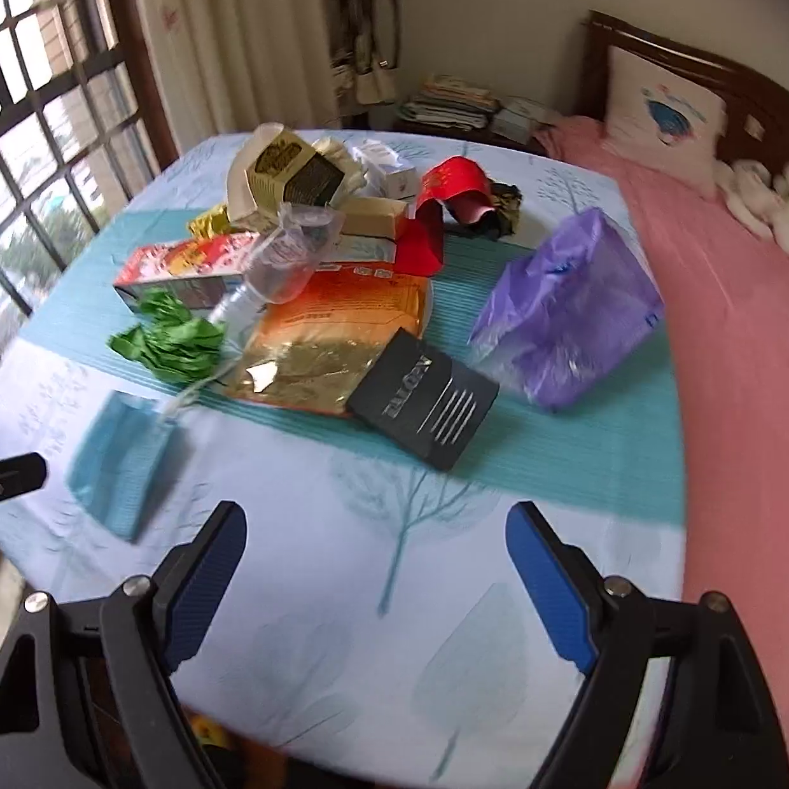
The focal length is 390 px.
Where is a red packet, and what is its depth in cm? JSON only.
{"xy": [455, 181], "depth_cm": 24.3}
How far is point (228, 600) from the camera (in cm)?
18.6
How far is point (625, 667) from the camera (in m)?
0.05
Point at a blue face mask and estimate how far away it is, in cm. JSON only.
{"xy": [130, 465], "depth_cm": 21.3}
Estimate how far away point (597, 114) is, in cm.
81.0
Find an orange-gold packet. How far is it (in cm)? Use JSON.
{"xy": [337, 344], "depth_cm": 24.0}
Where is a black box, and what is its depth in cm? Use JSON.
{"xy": [426, 401], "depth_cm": 22.0}
